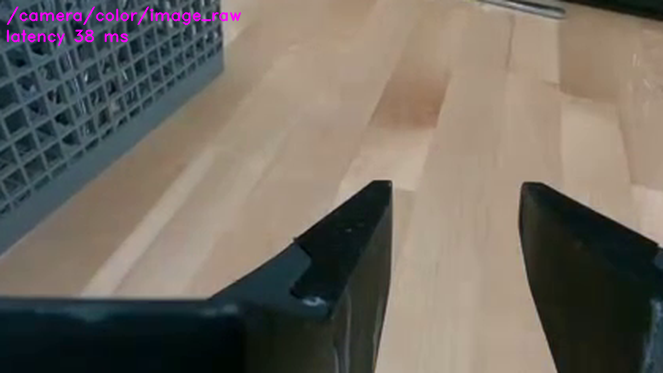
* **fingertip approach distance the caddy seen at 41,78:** 0.138 m
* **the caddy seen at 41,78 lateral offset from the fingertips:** 0.180 m to the left
